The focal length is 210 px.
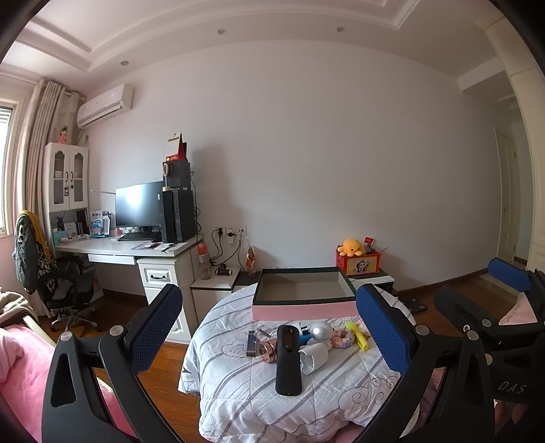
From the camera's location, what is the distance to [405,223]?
1.625 m

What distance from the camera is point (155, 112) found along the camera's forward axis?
159.3 centimetres

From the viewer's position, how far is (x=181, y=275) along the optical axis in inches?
49.06

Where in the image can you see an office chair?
[85,287]

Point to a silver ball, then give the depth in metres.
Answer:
[321,332], 0.366 metres

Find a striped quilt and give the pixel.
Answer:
(258, 401)

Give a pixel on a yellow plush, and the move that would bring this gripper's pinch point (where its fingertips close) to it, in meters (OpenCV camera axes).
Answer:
(351, 246), offset (0.629, 0.135, 1.344)

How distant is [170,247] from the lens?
124.4 centimetres

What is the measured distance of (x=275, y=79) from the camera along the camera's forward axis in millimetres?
1526

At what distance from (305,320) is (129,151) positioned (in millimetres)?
2080

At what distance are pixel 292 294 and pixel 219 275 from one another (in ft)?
3.318

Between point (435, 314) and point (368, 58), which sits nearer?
point (435, 314)

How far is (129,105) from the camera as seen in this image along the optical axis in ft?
5.128

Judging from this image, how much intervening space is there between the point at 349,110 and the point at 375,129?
0.917 ft

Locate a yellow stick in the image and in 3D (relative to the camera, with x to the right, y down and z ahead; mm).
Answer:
(358,335), at (195, 239, 375)

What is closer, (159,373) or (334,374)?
(334,374)

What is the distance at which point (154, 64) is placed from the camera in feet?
4.985

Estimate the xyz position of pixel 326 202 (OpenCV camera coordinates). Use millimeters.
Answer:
(470, -176, 1634)

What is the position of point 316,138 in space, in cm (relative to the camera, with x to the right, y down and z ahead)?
(40.3, -69.4, 157.9)

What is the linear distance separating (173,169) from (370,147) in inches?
62.52

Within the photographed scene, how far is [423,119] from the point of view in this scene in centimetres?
149.2

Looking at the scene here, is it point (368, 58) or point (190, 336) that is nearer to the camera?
point (190, 336)
